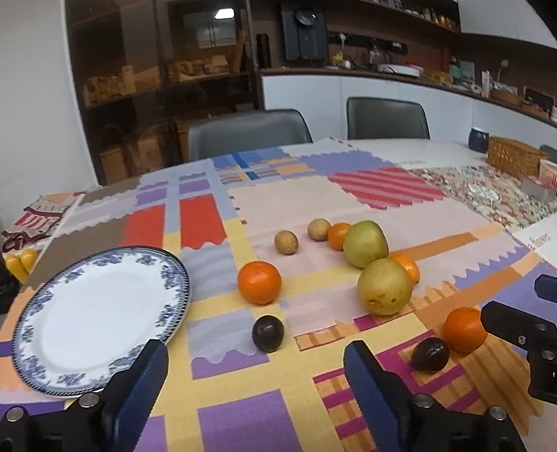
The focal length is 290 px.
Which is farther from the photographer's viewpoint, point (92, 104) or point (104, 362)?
point (92, 104)

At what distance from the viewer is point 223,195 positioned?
491mm

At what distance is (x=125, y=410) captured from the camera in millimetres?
58

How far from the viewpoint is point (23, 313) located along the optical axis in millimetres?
220

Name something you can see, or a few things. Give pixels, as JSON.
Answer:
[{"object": "glass cabinet", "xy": [162, 71]}]

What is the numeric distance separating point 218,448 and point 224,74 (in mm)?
1406

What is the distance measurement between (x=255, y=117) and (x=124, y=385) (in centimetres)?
82.7

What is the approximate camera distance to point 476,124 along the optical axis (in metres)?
1.63

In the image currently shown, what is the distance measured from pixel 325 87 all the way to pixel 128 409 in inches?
55.70

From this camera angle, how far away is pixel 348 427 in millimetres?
147

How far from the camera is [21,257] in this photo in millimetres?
842

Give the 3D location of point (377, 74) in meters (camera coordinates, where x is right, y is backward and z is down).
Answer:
(0.528, -1.290, -0.819)

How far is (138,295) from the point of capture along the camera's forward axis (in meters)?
0.26

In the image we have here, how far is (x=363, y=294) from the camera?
224 mm

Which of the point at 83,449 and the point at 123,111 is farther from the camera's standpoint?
the point at 123,111

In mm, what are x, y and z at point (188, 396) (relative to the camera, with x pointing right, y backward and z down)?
(-64, -169, 121)

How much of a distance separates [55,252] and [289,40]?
62.75 inches

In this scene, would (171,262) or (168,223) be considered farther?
(168,223)
